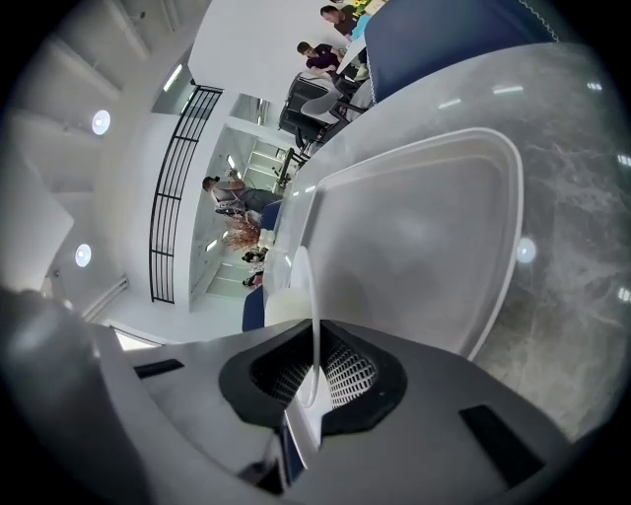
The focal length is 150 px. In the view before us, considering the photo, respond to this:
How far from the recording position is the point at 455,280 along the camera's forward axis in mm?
69

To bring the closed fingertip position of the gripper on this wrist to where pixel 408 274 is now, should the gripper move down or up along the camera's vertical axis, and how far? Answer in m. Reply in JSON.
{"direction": "up", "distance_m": 0.034}

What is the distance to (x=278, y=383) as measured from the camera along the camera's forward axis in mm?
63

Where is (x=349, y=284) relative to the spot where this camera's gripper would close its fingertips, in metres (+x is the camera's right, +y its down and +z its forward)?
(0.041, -0.014, 0.049)

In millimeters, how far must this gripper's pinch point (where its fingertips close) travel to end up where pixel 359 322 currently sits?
54

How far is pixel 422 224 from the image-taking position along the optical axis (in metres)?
0.10

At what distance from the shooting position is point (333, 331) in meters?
0.08

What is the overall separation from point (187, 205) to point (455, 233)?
4.53 metres

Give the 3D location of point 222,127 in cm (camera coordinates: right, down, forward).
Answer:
(-235.1, -296.9, 268.4)

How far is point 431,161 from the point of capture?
3.49 inches

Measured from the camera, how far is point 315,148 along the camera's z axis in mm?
2981

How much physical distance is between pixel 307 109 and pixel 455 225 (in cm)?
143.9

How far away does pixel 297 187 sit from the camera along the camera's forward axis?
1.817 feet

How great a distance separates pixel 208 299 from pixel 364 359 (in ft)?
19.34

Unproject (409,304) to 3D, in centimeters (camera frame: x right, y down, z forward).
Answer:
(6.5, 4.0, 9.3)

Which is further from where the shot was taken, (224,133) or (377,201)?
(224,133)

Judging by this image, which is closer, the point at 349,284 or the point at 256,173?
the point at 349,284

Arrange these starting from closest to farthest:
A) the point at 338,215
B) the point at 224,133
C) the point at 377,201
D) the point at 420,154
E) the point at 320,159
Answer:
the point at 420,154 < the point at 377,201 < the point at 338,215 < the point at 320,159 < the point at 224,133

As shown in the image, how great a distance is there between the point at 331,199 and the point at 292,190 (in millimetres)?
459

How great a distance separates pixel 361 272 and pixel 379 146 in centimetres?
17.0

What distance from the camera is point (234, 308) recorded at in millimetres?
4540

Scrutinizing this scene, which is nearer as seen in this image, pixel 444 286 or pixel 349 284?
pixel 444 286

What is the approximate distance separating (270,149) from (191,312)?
614.7cm

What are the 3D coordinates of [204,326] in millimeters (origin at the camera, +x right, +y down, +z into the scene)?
(-3220, 2229, 3344)

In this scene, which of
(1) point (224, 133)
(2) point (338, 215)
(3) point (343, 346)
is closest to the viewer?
(3) point (343, 346)

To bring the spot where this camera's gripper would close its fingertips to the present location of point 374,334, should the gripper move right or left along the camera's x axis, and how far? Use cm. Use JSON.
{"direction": "right", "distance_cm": 3.9}

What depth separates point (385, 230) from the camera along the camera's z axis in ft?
0.41
